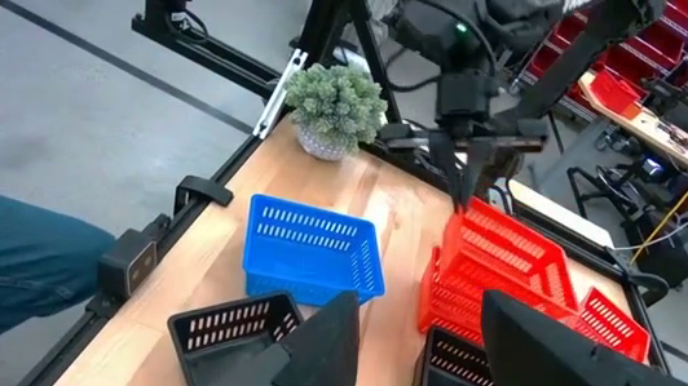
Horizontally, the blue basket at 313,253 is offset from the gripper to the left.
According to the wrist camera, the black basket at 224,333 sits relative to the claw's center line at 166 mm down.
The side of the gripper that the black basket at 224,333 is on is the left.
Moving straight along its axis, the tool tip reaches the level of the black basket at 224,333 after 235 mm.
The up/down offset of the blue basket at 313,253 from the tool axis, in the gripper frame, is 150 mm down.
